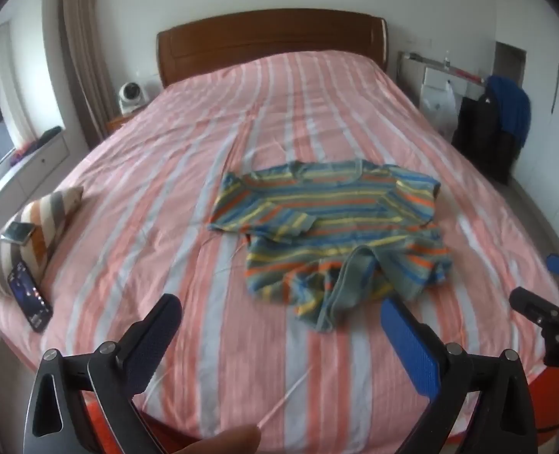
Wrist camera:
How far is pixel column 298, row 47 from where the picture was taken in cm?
138.6 centimetres
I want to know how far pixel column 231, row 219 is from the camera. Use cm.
41.5 centimetres
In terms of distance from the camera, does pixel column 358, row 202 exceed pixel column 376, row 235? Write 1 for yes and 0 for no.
1
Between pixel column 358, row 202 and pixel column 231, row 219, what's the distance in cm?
24.5 centimetres
